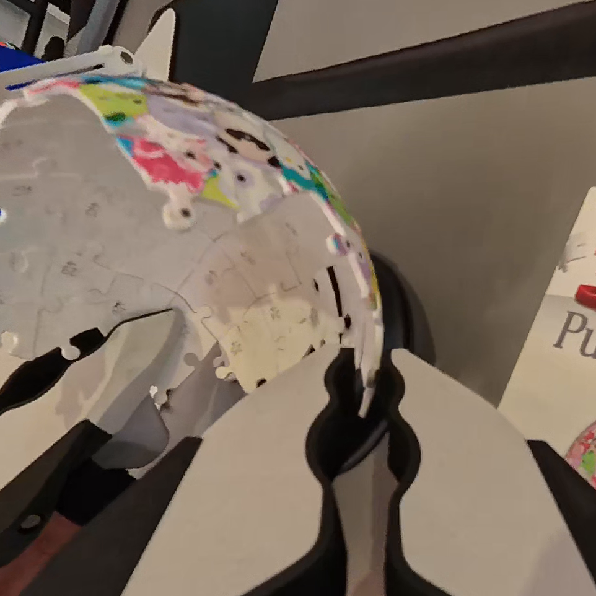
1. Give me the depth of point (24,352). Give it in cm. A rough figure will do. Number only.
19
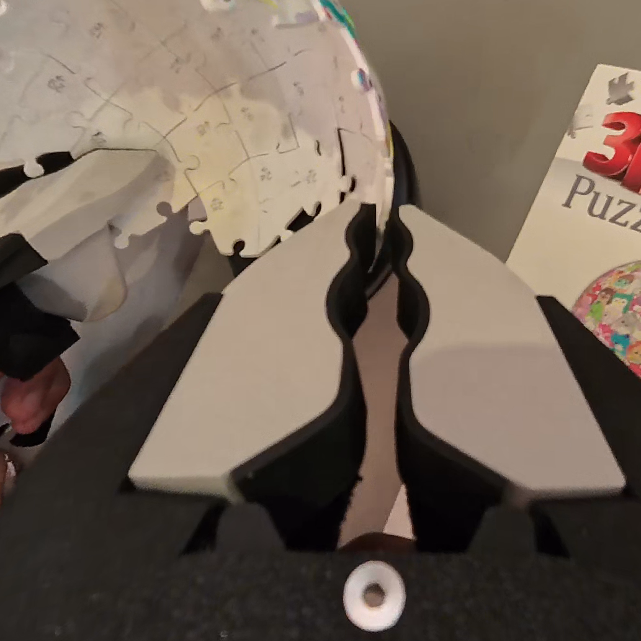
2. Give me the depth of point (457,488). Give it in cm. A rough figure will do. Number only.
7
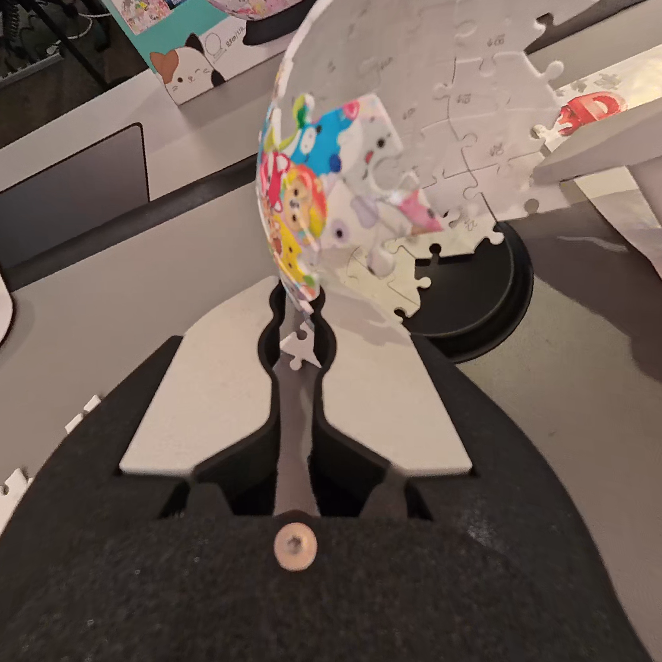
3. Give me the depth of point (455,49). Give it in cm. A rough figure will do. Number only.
12
